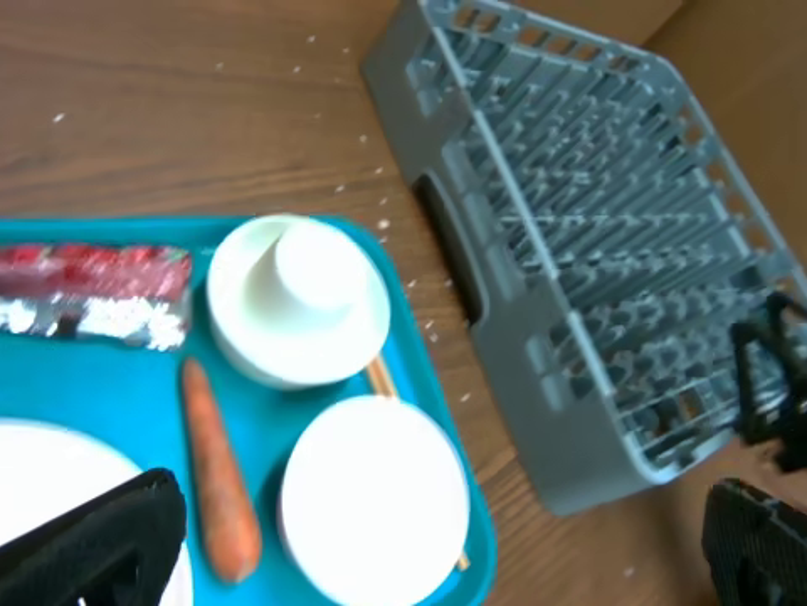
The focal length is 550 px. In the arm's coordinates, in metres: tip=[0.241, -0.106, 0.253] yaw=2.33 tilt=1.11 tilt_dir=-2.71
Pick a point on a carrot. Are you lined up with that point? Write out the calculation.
Carrot: at (229, 519)
Spot straight below the gripper: (168, 590)
Error right in the image ≈ 0.018 m
Error up in the image ≈ 0.033 m
Image right, in the arm's axes = (cos(yaw), sin(yaw)) = (cos(2.33), sin(2.33)) = (-0.688, 0.725)
Image up, in the arm's axes = (-sin(yaw), cos(yaw)) = (-0.725, -0.688)
Move = error right * image right + error up * image up = 0.018 * (-0.688, 0.725) + 0.033 * (-0.725, -0.688) = (-0.036, -0.010) m
Target = tip + move = (0.241, -0.106) + (-0.036, -0.010) = (0.205, -0.116) m
Distance to move = sqrt((-0.036)^2 + (-0.010)^2) = 0.037 m
Lined up (within 0.02 m)? 0.037 >= 0.02, so no
